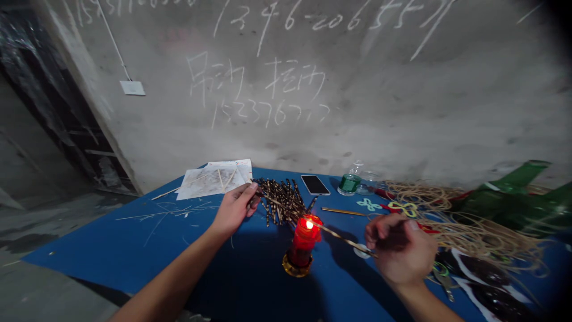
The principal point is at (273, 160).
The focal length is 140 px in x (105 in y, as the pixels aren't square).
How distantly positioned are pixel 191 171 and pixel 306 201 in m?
0.555

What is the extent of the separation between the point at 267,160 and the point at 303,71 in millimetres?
526

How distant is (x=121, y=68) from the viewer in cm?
62.5

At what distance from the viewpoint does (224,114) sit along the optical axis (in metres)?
0.671

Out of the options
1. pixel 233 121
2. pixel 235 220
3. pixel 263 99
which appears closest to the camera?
pixel 235 220

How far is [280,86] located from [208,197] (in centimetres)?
62.3

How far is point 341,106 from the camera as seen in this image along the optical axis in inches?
22.35

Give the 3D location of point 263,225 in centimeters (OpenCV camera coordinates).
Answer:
(-2.7, 22.8, 37.2)

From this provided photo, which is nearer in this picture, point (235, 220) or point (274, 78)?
point (235, 220)

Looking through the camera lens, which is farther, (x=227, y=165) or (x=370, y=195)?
(x=227, y=165)

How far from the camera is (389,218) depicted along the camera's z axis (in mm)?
197

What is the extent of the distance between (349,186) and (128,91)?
1.154 metres

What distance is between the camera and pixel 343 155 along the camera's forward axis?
0.678m

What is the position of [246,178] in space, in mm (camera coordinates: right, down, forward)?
(-123, 105, 615)

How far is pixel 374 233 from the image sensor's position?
20.6 centimetres

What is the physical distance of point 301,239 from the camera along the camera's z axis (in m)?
0.218

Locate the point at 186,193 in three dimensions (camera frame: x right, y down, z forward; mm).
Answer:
(-306, 151, 490)

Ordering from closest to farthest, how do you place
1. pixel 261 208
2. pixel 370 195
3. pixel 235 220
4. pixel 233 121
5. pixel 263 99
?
pixel 235 220 → pixel 261 208 → pixel 370 195 → pixel 263 99 → pixel 233 121

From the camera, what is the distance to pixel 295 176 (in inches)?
26.47

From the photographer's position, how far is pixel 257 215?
40.7 cm

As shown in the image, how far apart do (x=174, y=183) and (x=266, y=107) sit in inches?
22.27

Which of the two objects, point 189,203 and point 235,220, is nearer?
point 235,220

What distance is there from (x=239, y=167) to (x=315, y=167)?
0.403m
